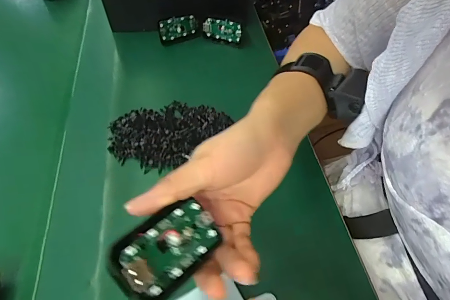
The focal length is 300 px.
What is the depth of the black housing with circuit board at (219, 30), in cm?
50.7
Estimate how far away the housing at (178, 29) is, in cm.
50.3
